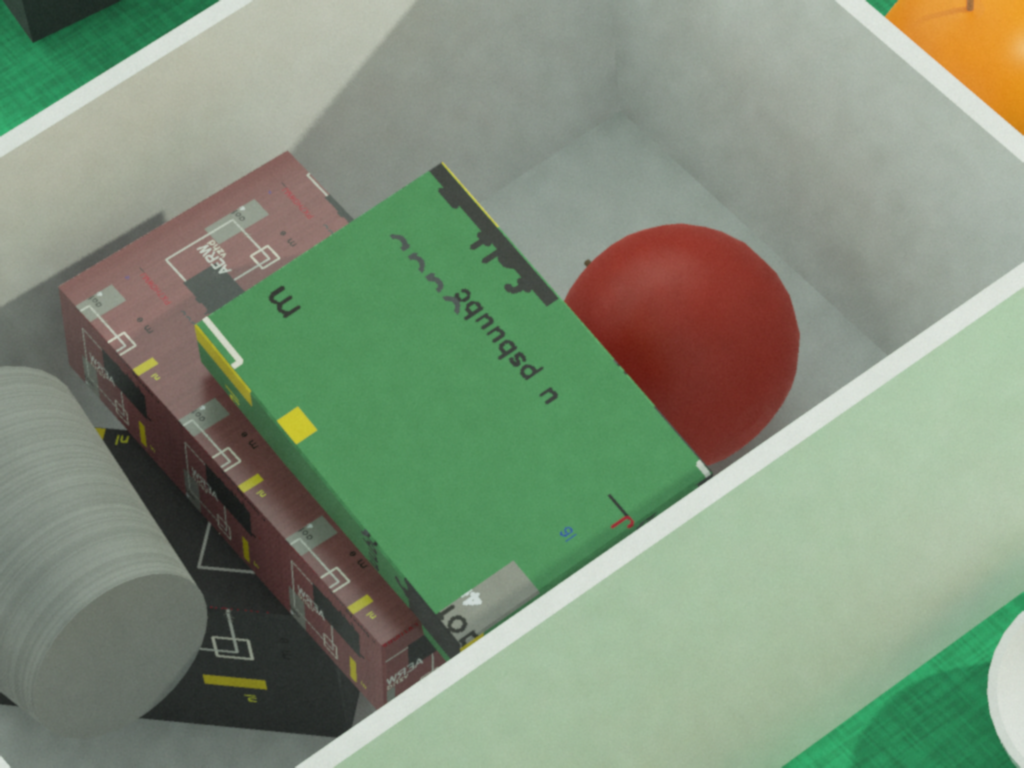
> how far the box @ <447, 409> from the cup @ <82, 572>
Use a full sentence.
From the box @ <447, 409> to the cup @ <82, 572> it is 0.13 metres.
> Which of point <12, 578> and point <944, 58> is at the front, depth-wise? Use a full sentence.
Of point <944, 58> and point <12, 578>, the one nearer the lens is point <12, 578>.
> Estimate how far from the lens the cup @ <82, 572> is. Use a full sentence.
From where the picture was taken, the cup @ <82, 572> is about 1.29 metres away.
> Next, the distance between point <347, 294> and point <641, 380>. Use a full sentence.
Going straight from point <347, 294> to point <641, 380> covers 0.12 metres.
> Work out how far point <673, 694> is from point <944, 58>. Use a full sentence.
The 3D distance between point <673, 694> and point <944, 58> comes to 0.29 metres.
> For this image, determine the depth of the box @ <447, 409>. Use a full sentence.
The box @ <447, 409> appears at a camera distance of 1.34 metres.
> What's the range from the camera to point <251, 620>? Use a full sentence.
The distance from the camera to point <251, 620> comes out to 1.38 metres.
